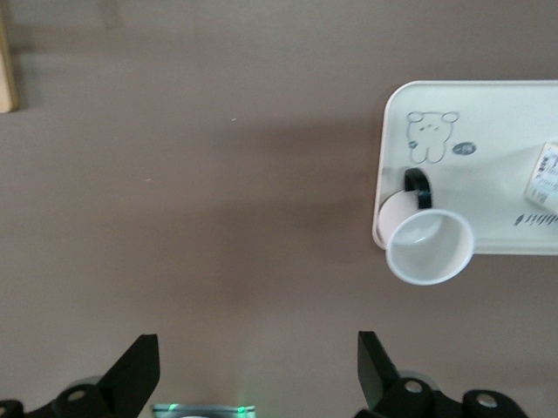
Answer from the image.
Do we move right or left to line up with the cup at x=429, y=248? Answer in a sentence.
I'm going with right.

Gripper needs to go left or right to reach the tray at x=487, y=123? Tell me briefly.
Hmm, right.

What is the depth gap between the gripper fingertips and the cup at x=429, y=248, along the approach direction only? Tell me briefly.
About 0.280 m, forward only.

What is the projected distance from the fingertips to the tray at x=487, y=123 along the approach direction? Tell me briefly.
Looks like 0.246 m.

